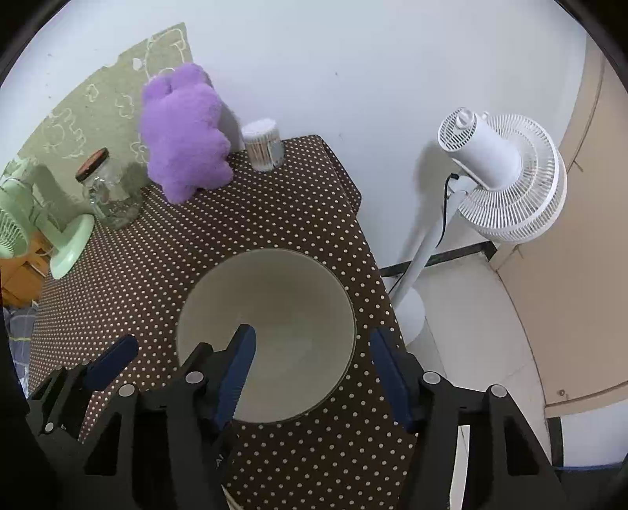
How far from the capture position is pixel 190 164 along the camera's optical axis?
0.938ft

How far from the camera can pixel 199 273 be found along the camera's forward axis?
0.860ft

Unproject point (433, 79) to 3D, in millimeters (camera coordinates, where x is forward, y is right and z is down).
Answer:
(323, 240, -374)

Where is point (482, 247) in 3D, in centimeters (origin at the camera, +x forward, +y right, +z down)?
(100.3, 86.6, -10.4)

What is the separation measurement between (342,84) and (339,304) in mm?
389

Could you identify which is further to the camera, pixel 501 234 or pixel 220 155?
pixel 501 234

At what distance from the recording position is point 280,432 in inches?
6.67

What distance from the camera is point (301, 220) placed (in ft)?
0.944

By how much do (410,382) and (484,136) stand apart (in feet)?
1.265

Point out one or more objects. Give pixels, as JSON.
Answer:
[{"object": "bowl", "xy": [271, 334]}]

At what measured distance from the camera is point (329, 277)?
0.165 metres

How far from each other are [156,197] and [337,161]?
0.337 m

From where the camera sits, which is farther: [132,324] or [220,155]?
[220,155]

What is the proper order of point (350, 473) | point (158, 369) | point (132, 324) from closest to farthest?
point (350, 473), point (158, 369), point (132, 324)

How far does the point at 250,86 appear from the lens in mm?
306

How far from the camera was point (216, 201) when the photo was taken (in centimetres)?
32.6

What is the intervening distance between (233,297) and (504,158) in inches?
17.79

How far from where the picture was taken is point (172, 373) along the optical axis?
200 mm
